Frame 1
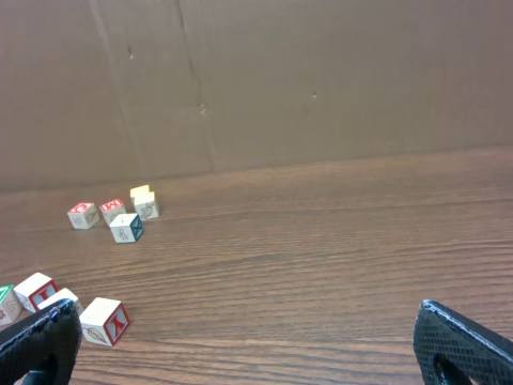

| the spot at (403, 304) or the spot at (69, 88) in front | spot at (403, 304) |
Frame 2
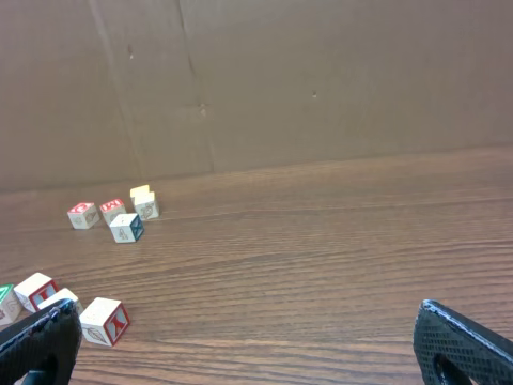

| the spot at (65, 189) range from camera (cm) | 69.2 |
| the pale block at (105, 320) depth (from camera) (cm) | 31.1 |
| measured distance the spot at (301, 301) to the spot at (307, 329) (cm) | 3.5 |
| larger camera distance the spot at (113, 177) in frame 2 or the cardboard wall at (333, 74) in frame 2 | spot at (113, 177) in frame 2 |
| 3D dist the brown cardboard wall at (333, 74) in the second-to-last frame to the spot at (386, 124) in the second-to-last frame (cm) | 12.2 |
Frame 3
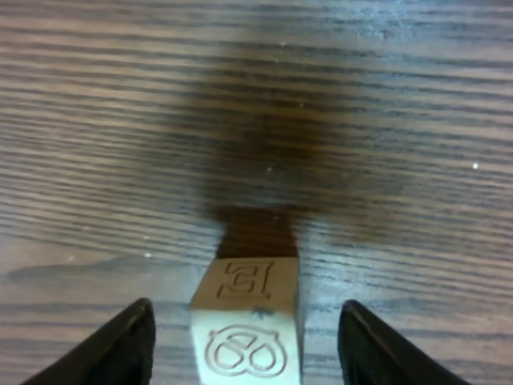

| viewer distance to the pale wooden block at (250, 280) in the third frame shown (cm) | 10.2 |
